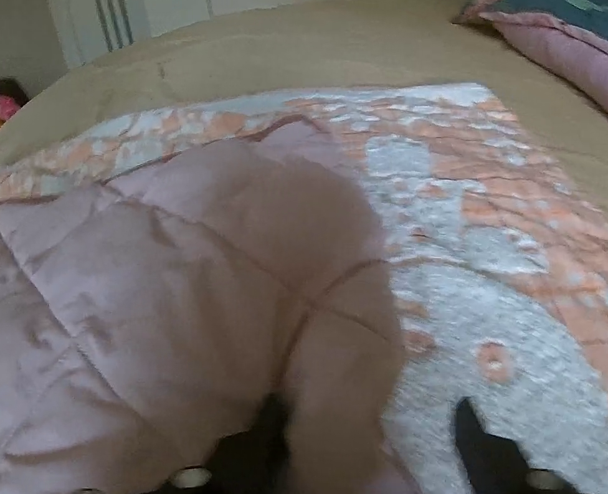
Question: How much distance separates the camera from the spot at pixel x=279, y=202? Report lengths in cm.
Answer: About 15.9cm.

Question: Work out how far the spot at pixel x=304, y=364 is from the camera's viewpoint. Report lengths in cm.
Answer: That's 11.0cm.

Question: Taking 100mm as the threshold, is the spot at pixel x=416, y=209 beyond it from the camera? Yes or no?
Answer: Yes

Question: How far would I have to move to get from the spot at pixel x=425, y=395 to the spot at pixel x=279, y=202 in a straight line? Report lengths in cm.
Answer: Straight line: 11.3cm.

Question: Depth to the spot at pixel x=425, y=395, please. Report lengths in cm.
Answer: Depth: 16.8cm.

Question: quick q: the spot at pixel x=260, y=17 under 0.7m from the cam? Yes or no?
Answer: No

